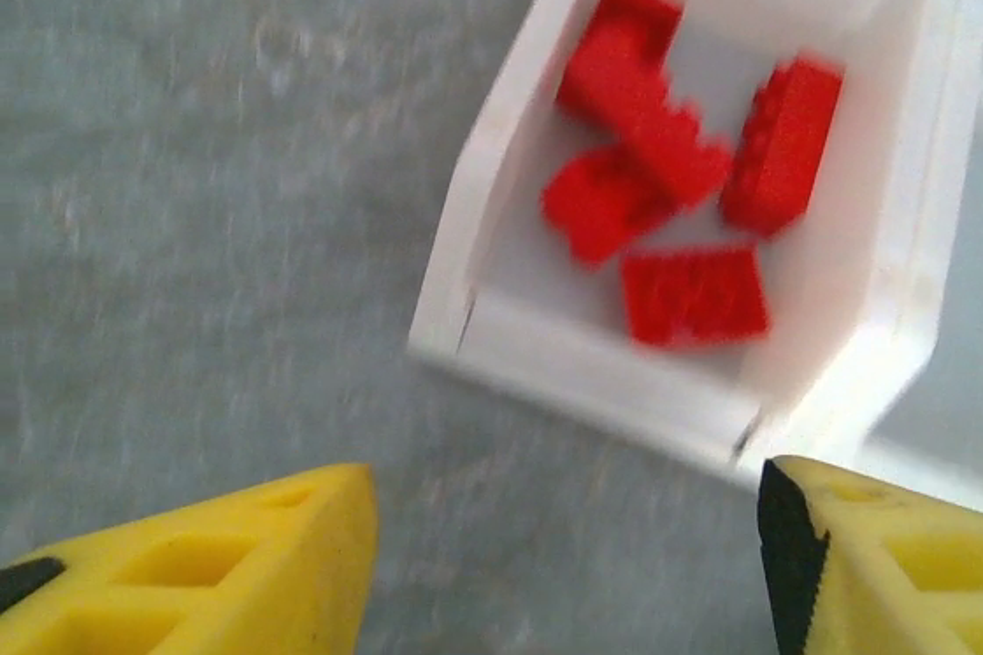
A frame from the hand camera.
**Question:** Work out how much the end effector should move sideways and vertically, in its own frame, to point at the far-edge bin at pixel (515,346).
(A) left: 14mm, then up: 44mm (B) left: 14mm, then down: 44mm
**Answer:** B

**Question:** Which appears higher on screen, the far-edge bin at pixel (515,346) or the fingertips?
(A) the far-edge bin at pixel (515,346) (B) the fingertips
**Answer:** A

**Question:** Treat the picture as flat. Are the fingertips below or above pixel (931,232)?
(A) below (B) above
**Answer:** A

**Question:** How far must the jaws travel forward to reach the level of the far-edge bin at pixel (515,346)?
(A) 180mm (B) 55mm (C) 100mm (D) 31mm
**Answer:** C

